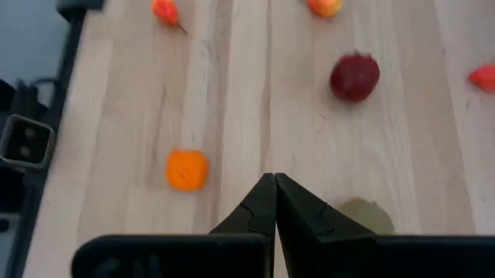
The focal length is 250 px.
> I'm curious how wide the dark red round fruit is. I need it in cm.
Probably around 4.2 cm.
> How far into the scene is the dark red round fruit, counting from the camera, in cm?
Roughly 22.8 cm from the viewpoint.
